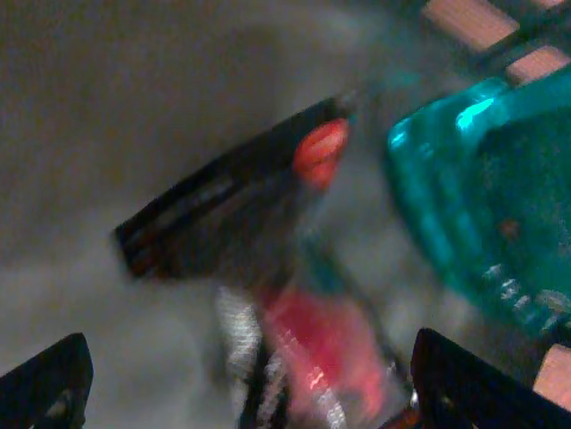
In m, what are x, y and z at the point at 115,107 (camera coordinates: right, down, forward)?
(-0.054, -0.034, 0.118)

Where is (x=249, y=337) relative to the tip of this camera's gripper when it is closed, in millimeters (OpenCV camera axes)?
(-4, 8, 35)

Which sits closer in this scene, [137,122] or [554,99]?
[554,99]

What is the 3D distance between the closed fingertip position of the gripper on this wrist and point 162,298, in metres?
0.043

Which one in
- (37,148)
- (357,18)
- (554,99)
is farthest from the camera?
(357,18)

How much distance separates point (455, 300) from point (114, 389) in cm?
12.4

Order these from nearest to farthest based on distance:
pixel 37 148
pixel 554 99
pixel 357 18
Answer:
1. pixel 554 99
2. pixel 37 148
3. pixel 357 18

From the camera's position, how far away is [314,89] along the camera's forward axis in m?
0.135

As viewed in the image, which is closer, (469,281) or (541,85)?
(541,85)

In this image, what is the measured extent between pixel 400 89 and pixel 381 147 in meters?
0.021

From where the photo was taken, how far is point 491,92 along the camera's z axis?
4.05 inches

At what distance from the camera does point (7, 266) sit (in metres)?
0.111

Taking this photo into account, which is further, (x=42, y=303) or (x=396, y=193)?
(x=396, y=193)

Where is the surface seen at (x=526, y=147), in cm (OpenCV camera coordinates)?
(5.3, -1.5, 8.9)

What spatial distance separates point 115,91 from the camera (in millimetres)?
118

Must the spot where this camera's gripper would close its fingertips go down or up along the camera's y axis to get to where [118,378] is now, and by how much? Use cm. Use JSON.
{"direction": "down", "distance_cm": 1.9}

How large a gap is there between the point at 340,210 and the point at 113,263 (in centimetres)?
7.8

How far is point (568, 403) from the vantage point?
0.402 feet

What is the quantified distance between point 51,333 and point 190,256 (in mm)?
49

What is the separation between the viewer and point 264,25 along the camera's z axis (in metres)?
0.129

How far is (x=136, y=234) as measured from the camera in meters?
0.120

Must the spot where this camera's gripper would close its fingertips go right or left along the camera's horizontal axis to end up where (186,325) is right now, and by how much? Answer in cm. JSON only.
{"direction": "left", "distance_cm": 2.4}

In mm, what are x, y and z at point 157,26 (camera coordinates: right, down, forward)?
(-41, -61, 121)

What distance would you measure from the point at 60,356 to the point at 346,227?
3.76 inches

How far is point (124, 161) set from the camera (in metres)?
0.119

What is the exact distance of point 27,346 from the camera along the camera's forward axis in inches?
4.43
